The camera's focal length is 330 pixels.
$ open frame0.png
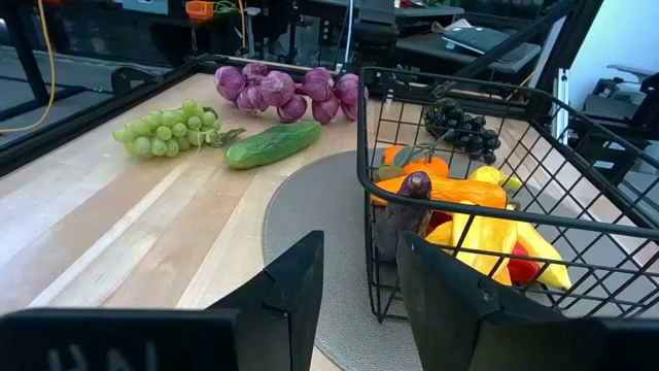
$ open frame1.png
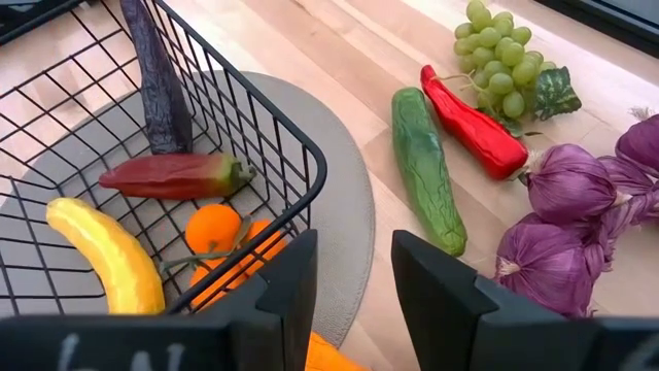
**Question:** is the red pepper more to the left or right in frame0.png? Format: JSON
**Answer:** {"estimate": "right"}

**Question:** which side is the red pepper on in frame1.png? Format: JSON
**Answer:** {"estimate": "left"}

